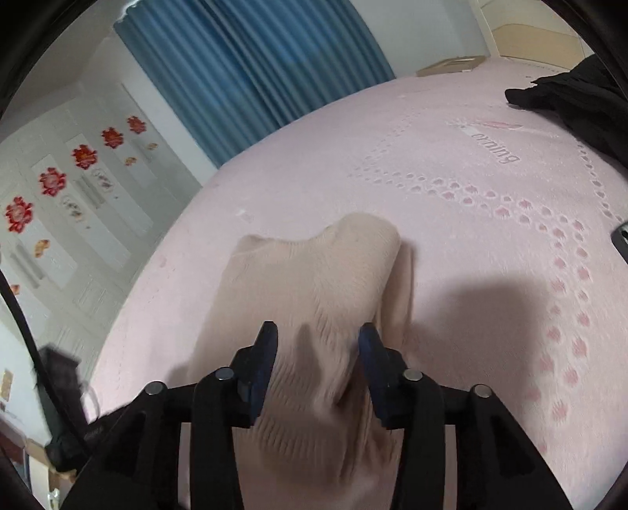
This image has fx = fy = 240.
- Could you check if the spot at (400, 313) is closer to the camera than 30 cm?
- yes
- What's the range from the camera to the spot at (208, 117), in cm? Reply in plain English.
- The distance between the lens and the spot at (208, 117) is 178.1 cm.
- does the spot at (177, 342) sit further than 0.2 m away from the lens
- yes
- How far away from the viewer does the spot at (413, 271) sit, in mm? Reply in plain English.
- The estimated depth of the spot at (413, 271) from the camera is 219 mm.
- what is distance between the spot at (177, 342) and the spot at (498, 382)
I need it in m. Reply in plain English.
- The actual distance between the spot at (177, 342) and the spot at (498, 382) is close to 0.420 m.
